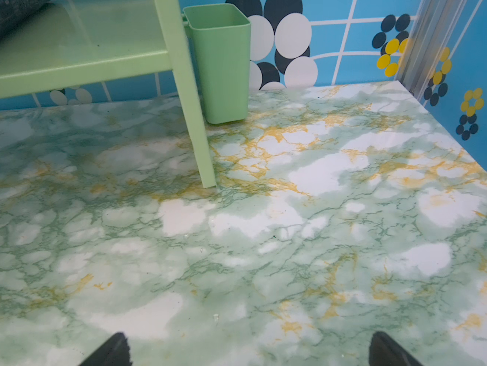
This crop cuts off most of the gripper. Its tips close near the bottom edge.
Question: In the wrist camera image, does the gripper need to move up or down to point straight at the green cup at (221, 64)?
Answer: Shift up, then it points at the green cup at (221, 64).

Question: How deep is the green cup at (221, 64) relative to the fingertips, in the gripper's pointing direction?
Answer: Looks like 250 mm.

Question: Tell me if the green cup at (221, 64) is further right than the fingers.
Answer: No

